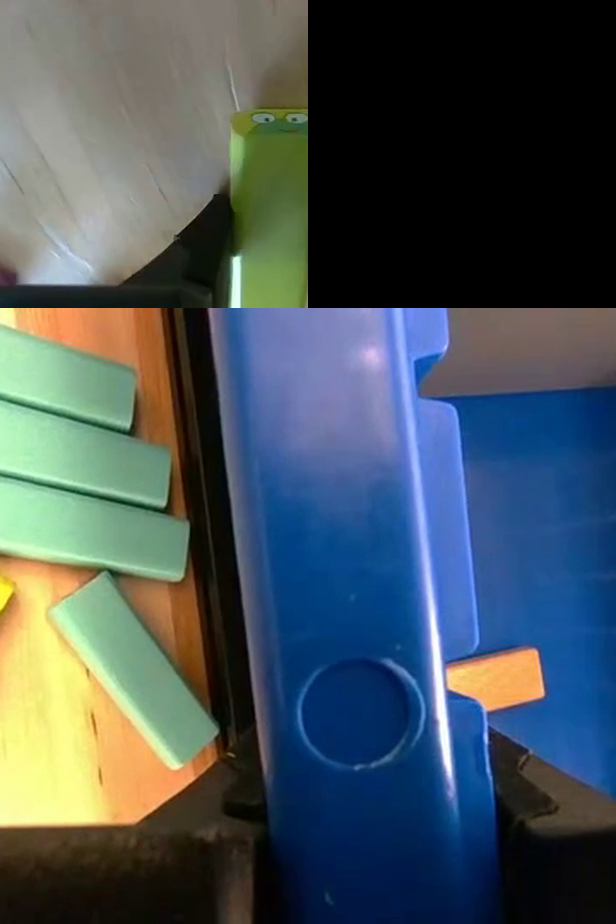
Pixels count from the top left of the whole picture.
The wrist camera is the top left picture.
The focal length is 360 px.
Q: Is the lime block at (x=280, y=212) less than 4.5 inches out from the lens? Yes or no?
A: Yes.
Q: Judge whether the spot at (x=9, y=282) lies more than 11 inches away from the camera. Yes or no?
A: No.
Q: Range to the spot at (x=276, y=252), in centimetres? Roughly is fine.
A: I'd say 9 centimetres.
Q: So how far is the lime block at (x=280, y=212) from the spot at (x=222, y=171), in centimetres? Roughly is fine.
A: Roughly 2 centimetres.
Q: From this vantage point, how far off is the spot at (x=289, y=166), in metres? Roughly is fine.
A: Approximately 0.08 metres.
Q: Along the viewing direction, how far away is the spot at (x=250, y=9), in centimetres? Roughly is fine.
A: The spot at (x=250, y=9) sits about 8 centimetres away.
